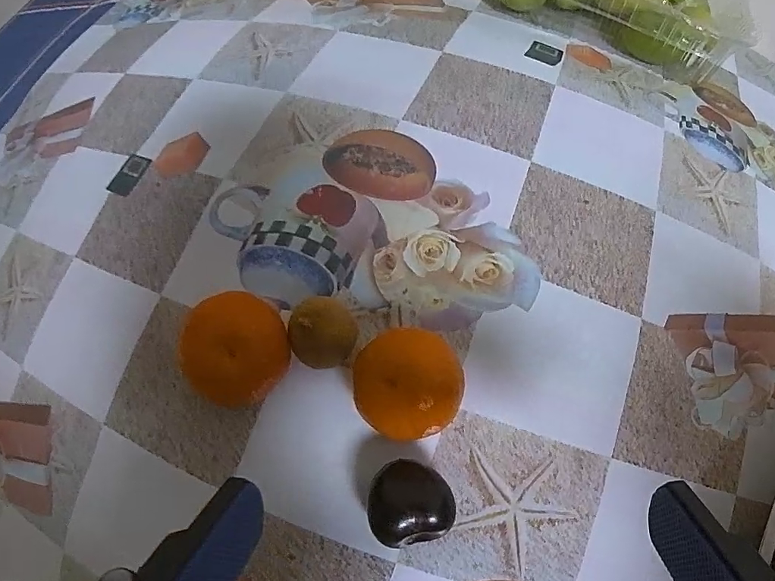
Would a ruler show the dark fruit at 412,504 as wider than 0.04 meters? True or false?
False.

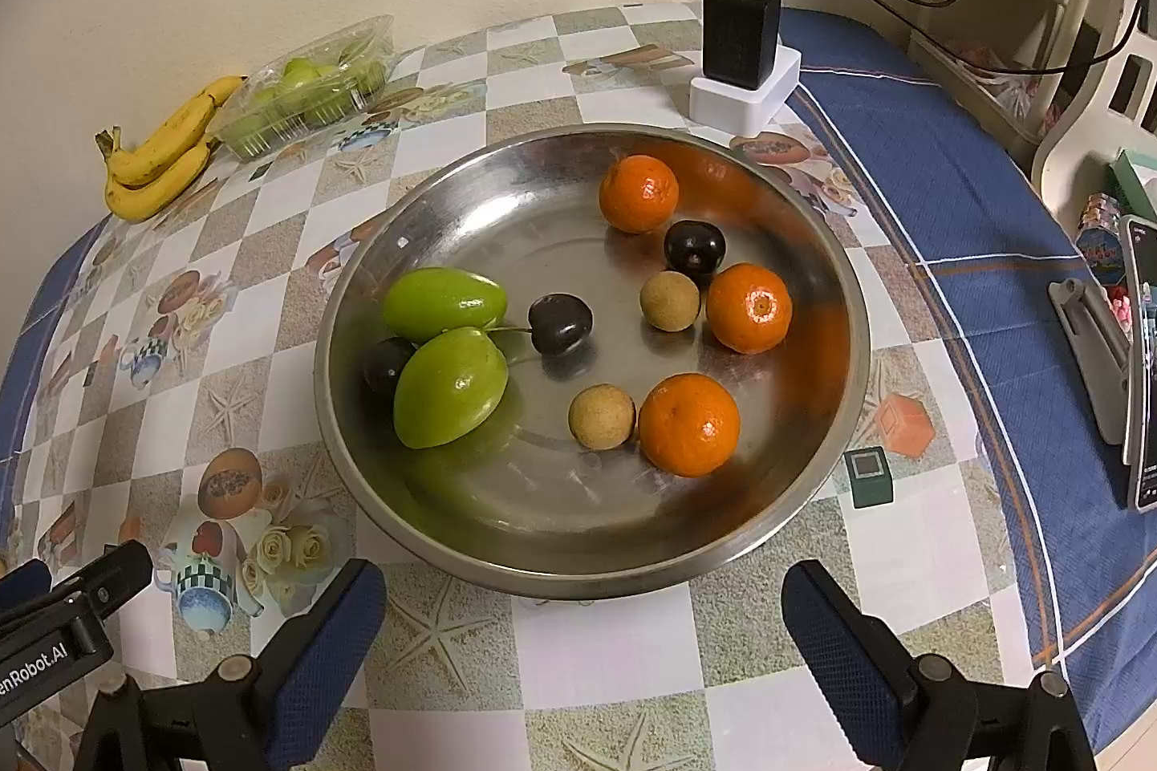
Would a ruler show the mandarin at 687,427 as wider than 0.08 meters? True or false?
False.

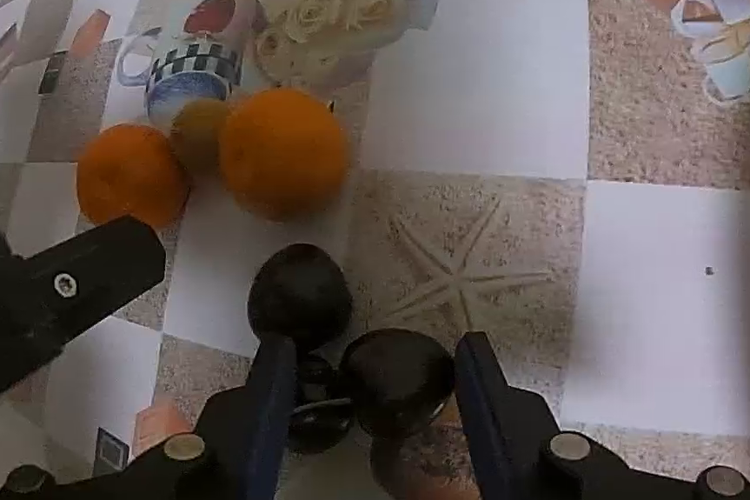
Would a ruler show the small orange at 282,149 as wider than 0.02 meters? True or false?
True.

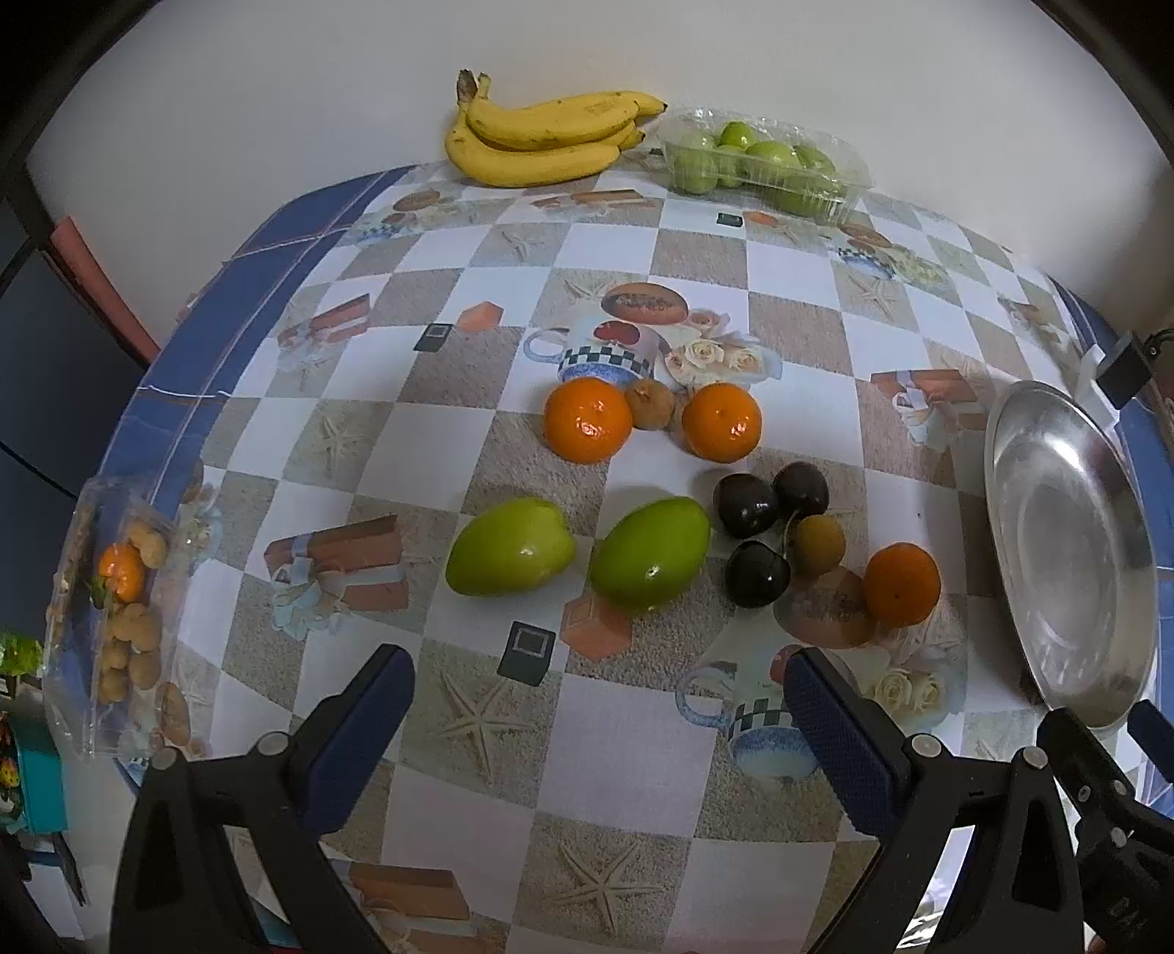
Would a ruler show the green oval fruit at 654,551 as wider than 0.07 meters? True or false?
False.

